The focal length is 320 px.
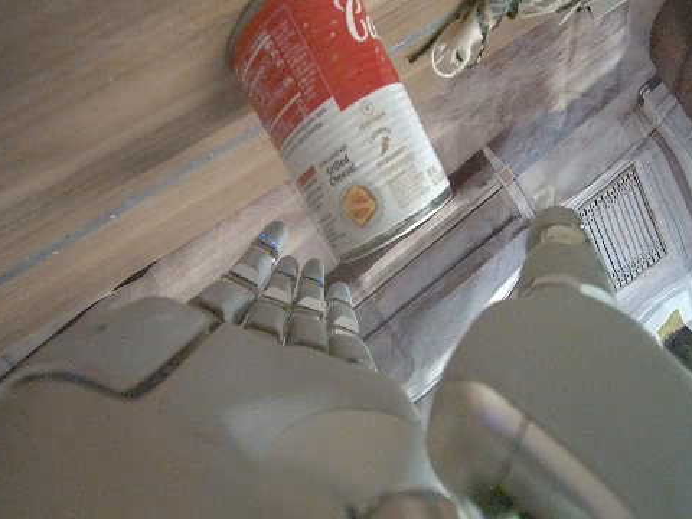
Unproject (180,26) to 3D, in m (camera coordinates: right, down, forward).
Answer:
(-0.059, -0.076, 0.114)

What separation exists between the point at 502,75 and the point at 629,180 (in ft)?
0.963

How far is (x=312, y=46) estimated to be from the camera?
0.125 m

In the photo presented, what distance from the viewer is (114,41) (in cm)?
10.2

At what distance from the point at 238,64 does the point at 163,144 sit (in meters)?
0.070

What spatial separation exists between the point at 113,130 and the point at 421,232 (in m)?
0.457

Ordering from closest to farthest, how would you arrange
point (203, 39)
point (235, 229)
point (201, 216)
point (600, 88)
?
1. point (203, 39)
2. point (201, 216)
3. point (235, 229)
4. point (600, 88)

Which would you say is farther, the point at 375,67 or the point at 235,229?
the point at 235,229

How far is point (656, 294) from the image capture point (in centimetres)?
65.6

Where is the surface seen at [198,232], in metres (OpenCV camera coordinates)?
(-0.215, -0.035, 0.457)

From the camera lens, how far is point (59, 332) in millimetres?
440

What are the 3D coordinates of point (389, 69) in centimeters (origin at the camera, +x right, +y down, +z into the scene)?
(1.8, -7.3, 13.7)

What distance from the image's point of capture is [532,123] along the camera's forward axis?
0.584 meters

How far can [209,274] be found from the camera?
473 millimetres

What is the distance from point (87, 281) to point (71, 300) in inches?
2.53

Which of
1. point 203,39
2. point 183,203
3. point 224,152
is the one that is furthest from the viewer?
point 183,203

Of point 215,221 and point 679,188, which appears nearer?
point 215,221

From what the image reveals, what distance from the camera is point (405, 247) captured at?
531 mm

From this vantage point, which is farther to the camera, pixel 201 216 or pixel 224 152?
pixel 201 216

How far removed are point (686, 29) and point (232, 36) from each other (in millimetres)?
1010

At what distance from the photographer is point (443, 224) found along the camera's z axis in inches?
21.29

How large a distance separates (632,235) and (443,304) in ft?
1.326

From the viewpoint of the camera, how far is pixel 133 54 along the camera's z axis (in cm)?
11.1
